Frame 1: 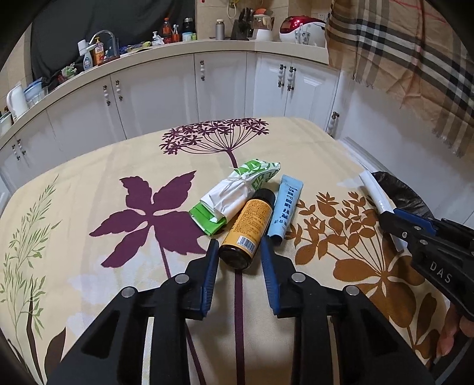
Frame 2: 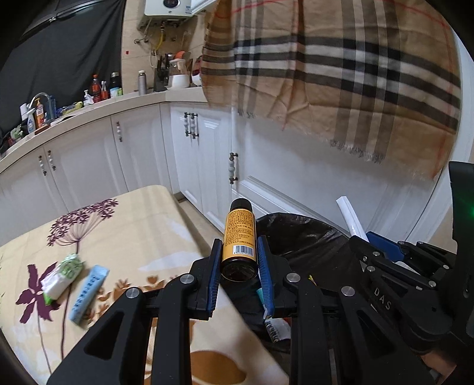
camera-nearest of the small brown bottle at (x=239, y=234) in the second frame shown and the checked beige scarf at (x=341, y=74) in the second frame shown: The small brown bottle
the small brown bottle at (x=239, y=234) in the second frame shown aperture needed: 2.1 centimeters
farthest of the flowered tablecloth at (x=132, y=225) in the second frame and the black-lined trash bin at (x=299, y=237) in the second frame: The black-lined trash bin
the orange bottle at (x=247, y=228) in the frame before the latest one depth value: 12.2 centimeters
